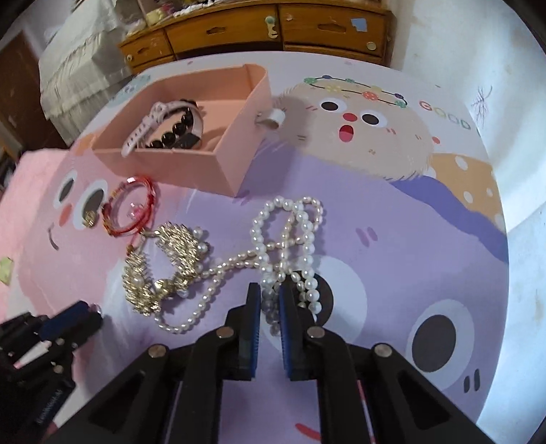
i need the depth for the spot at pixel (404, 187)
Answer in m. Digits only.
0.154
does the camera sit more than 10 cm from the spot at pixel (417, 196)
yes
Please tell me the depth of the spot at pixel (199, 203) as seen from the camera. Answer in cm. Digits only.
16.9
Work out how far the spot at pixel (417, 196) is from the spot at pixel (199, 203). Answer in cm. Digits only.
17.6
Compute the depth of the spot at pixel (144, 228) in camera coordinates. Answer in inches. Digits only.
6.5
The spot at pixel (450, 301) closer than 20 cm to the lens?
yes
